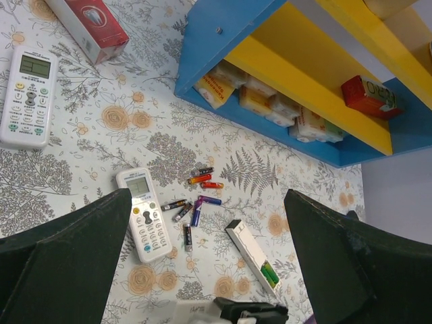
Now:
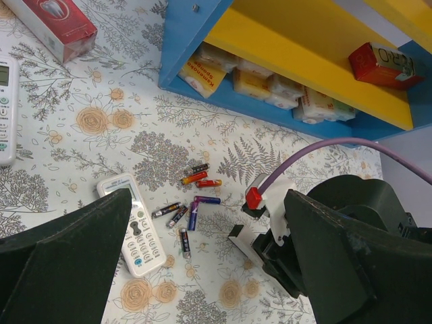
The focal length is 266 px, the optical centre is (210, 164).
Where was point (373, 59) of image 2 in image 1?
[362, 89]
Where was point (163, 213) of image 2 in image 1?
[170, 207]
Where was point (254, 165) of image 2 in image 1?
[252, 173]
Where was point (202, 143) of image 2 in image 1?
[208, 149]
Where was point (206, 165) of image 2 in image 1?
[211, 168]
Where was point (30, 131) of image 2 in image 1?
[61, 121]
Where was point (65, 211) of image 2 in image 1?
[85, 196]
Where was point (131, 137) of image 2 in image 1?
[148, 136]
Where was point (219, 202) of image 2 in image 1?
[219, 204]
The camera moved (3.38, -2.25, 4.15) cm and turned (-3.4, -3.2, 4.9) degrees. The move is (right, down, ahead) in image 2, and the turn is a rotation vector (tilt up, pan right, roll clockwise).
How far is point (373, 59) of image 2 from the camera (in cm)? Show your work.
In image 1: (362, 89)
Lens distortion: small
Without the rotation = (362, 89) rotated by (3.4, 3.2, -4.9) degrees = (378, 55)
Parallax in x = 378 − 373 = 5 px, too small to triangulate
Depth ≈ 42.9 cm
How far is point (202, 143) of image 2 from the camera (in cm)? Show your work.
In image 1: (208, 149)
Lens distortion: small
Without the rotation = (208, 149) rotated by (3.4, 3.2, -4.9) degrees = (221, 133)
Parallax in x = 221 − 202 = 19 px
Pixels from centre = 221 − 210 = 11 px
Depth = (focal length × move right − pixels from centre × move ahead) / parallax = (266 × 3.38 − 11 × 4.15) / 19 = (899.08 − 45.65) / 19 = 853.43 / 19 = 44.9 cm
